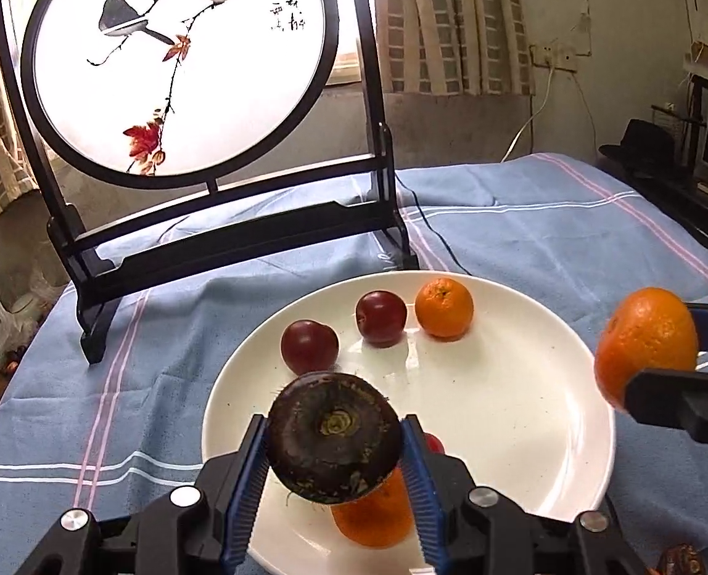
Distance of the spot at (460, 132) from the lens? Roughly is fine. 105 centimetres
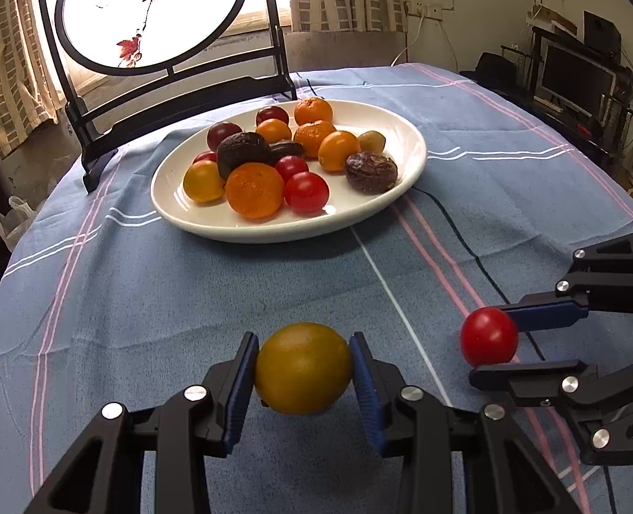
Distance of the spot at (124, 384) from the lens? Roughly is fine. 13 centimetres
